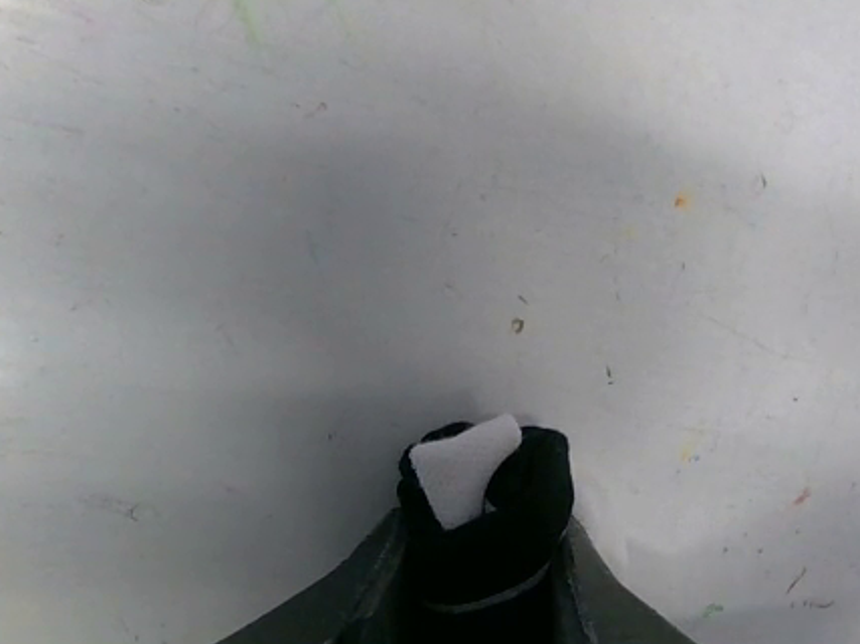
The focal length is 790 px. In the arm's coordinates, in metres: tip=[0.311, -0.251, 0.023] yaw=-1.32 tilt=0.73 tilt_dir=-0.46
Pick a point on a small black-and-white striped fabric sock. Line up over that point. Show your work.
Small black-and-white striped fabric sock: pixel (488, 494)
Going straight down, the gripper lands at: (487, 531)
Error right in the image ≈ -0.005 m
Error up in the image ≈ 0.012 m
Image right, in the arm's axes = (cos(yaw), sin(yaw)) = (cos(-1.32), sin(-1.32)) = (0.248, -0.969)
Image up, in the arm's axes = (-sin(yaw), cos(yaw)) = (0.969, 0.248)
Move = error right * image right + error up * image up = -0.005 * (0.248, -0.969) + 0.012 * (0.969, 0.248) = (0.010, 0.008) m
New position = tip + move = (0.311, -0.251) + (0.010, 0.008) = (0.321, -0.243) m
Distance to move = sqrt(0.010^2 + 0.008^2) = 0.013 m
Already lined up (within 0.02 m)? 0.013 < 0.02, so yes
